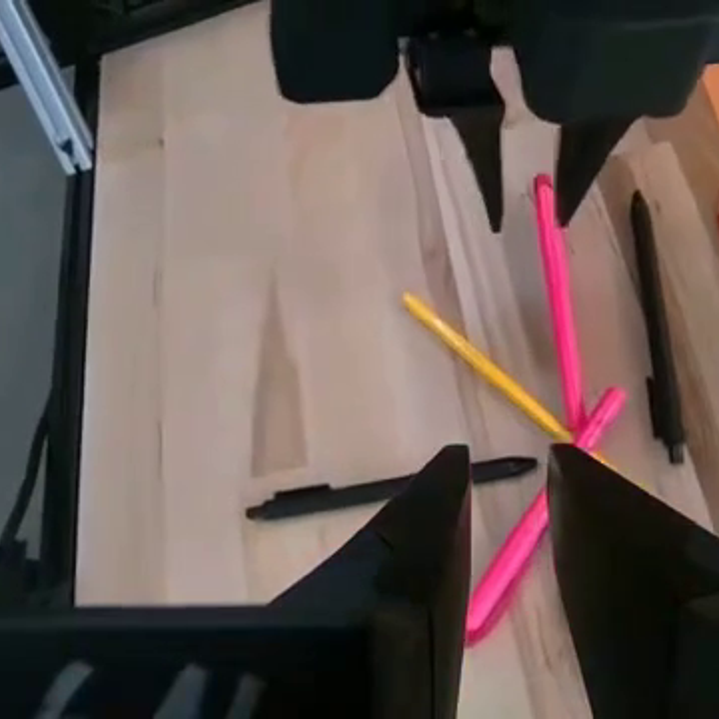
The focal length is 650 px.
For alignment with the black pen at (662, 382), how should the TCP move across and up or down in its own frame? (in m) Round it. 0.09 metres right / 0.06 metres down.
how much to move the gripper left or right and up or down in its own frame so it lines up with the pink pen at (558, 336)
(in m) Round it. 0.04 metres right / 0.05 metres down.
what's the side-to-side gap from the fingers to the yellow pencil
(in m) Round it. 0.03 metres left.
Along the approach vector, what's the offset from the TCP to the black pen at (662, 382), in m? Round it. 0.19 metres.
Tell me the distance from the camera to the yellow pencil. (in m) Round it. 0.35 metres.
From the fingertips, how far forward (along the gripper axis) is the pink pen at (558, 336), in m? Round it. 0.21 metres.
